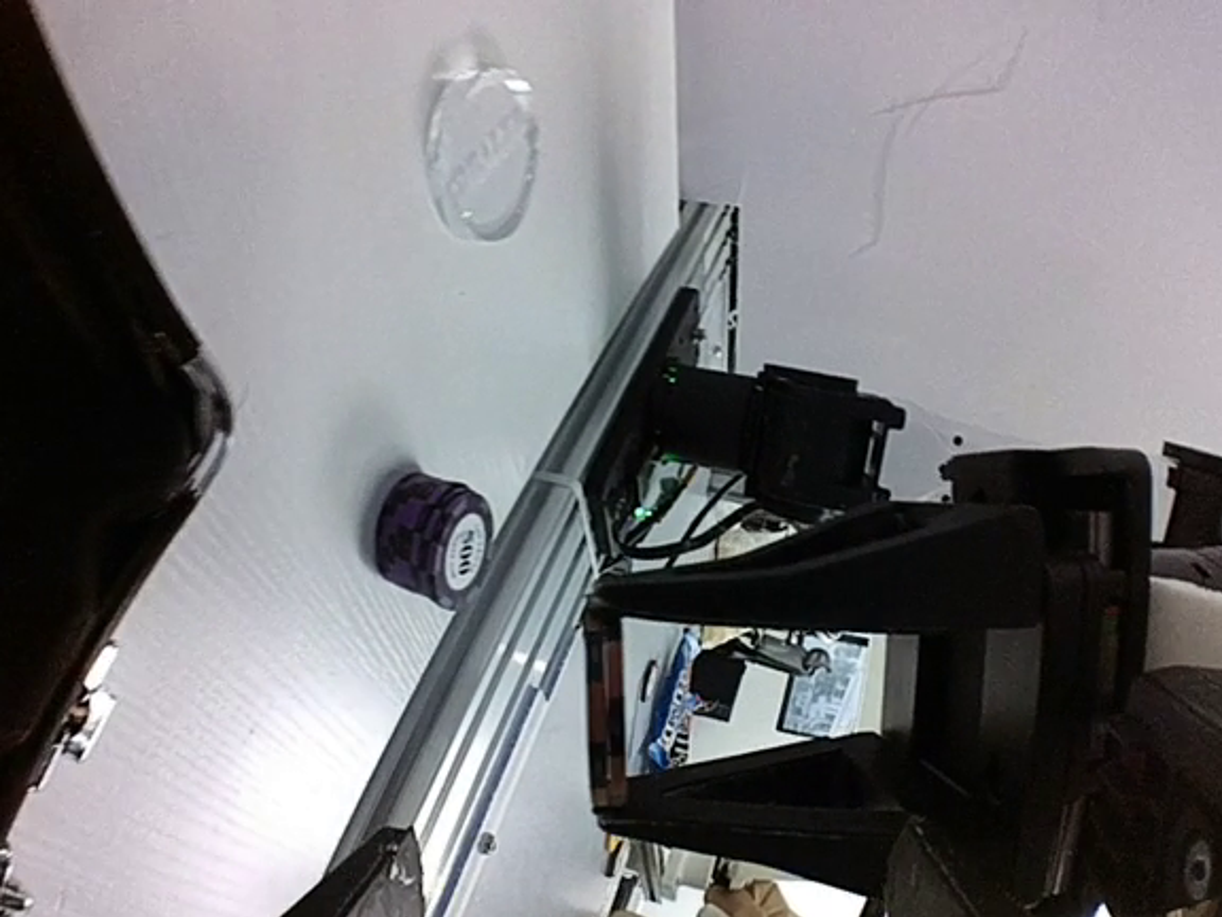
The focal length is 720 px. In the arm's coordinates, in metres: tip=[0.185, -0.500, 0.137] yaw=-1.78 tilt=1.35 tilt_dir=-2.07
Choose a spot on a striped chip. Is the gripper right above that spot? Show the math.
Striped chip: at (605, 712)
Going straight down, the gripper lands at: (77, 661)
Error right in the picture ≈ 0.028 m
Error up in the picture ≈ -0.006 m
Picture right, in the arm's axes = (cos(yaw), sin(yaw)) = (cos(-1.78), sin(-1.78)) = (-0.208, -0.978)
Picture up, in the arm's axes = (-sin(yaw), cos(yaw)) = (0.978, -0.208)
Move = error right × picture right + error up × picture up = 0.028 × (-0.208, -0.978) + (-0.006) × (0.978, -0.208) = (-0.012, -0.026) m
Target = tip + move = (0.185, -0.500) + (-0.012, -0.026) = (0.173, -0.526) m
Length of the move = √((-0.012)² + (-0.026)²) = 0.029 m
Lined up (within 0.02 m)? 0.029 ≥ 0.02, so no
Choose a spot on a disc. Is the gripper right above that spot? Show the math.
Disc: at (486, 153)
Going straight down, the gripper lands at: (77, 661)
Error right in the picture ≈ 0.192 m
Error up in the picture ≈ 0.042 m
Picture right, in the arm's axes = (cos(yaw), sin(yaw)) = (cos(-1.78), sin(-1.78)) = (-0.208, -0.978)
Picture up, in the arm's axes = (-sin(yaw), cos(yaw)) = (0.978, -0.208)
Move = error right × picture right + error up × picture up = 0.192 × (-0.208, -0.978) + 0.042 × (0.978, -0.208) = (0.001, -0.197) m
Target = tip + move = (0.185, -0.500) + (0.001, -0.197) = (0.186, -0.697) m
Length of the move = √(0.001² + (-0.197)²) = 0.197 m
Lined up (within 0.02 m)? 0.197 ≥ 0.02, so no
